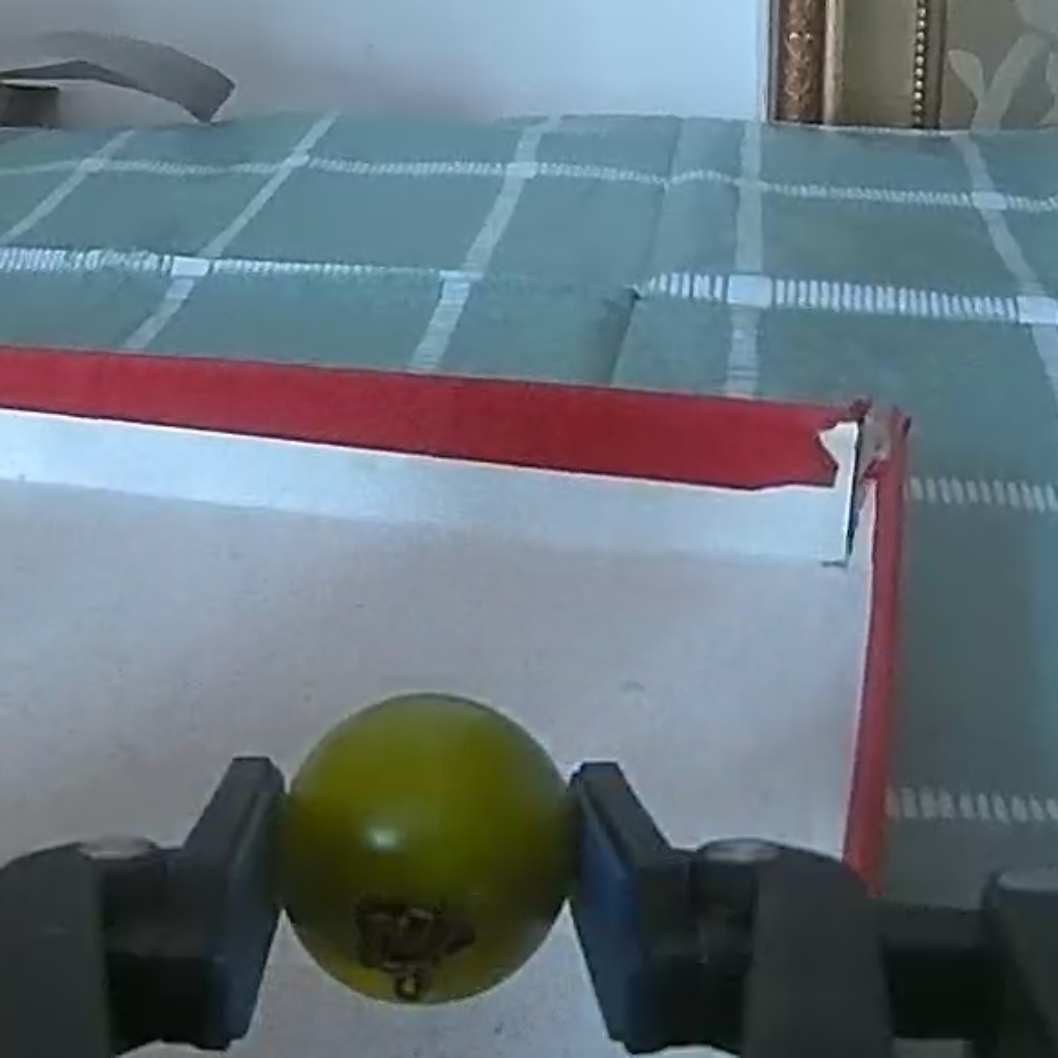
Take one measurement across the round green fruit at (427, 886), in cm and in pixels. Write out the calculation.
Real size ≈ 3.0 cm
Edge pixels: (427, 694), (427, 1002)
Apparent size = 1002 - 694 = 308 px
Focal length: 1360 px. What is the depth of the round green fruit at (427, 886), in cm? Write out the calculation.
Depth = focal length × real size / apparent size = 1360 × 3.0 / 308 = 13.2 cm
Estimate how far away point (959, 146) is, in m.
0.520
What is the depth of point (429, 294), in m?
0.417
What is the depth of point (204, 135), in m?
0.573
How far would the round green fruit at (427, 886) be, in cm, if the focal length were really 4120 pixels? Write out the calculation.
Depth = focal length × real size / apparent size = 4120 × 3.0 / 308 = 40.1 cm
